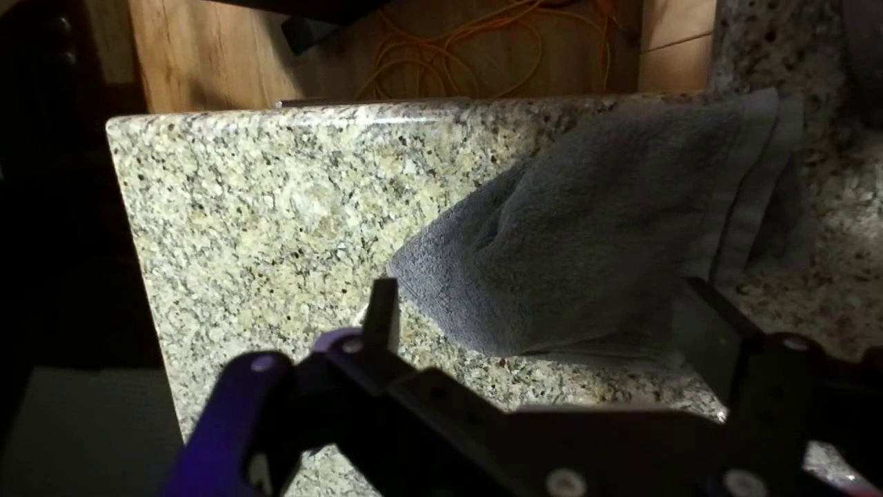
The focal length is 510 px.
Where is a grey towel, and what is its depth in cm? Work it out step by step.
Location: (541, 271)
Edges: (466, 345), (802, 128)
Size in pixels = √((802 - 466)² + (345 - 128)²) = 400 px
Actual size ≈ 28.7 cm
Depth = focal length · actual size / size in pixels = 510 · 28.7 / 400 = 36.6 cm
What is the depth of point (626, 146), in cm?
34.7
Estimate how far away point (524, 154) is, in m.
0.423
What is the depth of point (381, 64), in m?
1.277
